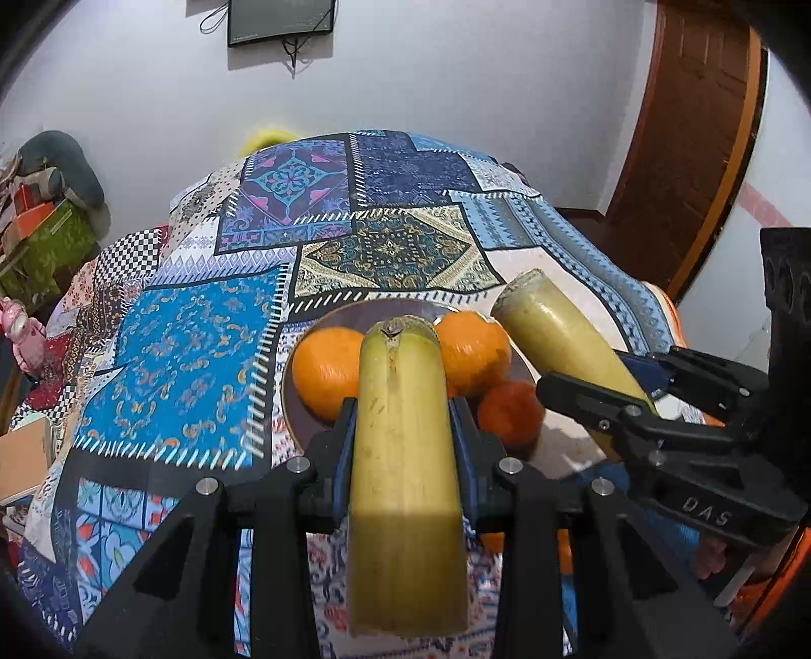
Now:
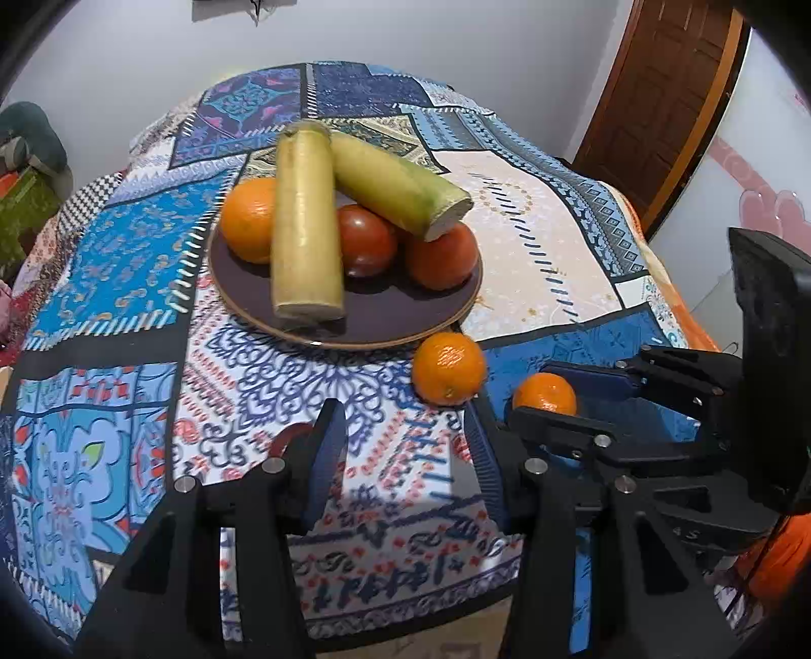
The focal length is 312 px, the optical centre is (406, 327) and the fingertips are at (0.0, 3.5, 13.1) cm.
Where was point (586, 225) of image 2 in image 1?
[634, 343]
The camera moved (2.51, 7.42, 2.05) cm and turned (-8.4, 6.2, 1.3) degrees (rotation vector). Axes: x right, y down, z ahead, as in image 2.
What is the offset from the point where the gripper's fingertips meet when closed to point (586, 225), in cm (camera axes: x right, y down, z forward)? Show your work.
In image 1: (634, 343)
Lens distortion: too large to triangulate
Depth ≈ 26.5 cm
Right of the camera ≈ 18.2 cm
Down from the camera ≈ -10.3 cm
From the fingertips = (right, down, depth) - fingertips = (18.2, -10.3, 26.5) - (0.0, 3.5, 13.1) = (18.2, -13.8, 13.4) cm
Between the fingers? no
